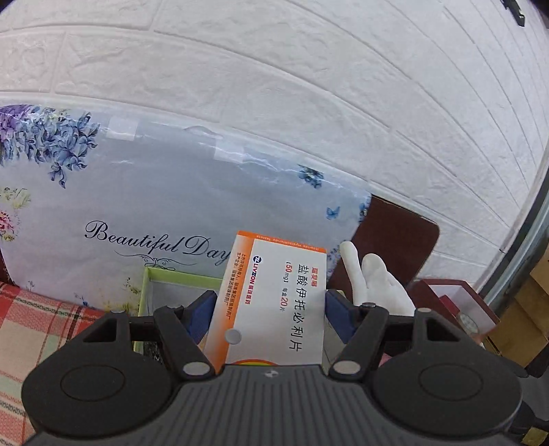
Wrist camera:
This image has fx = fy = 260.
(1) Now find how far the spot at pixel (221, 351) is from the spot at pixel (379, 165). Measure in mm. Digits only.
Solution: 291
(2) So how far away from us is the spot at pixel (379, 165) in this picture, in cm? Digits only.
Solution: 30.5
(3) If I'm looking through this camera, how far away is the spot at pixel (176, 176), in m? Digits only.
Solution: 0.227
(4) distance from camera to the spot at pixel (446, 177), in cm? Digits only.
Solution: 34.7
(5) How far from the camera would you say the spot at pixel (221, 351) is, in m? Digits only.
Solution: 0.117
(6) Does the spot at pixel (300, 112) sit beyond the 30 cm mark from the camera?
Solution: nope
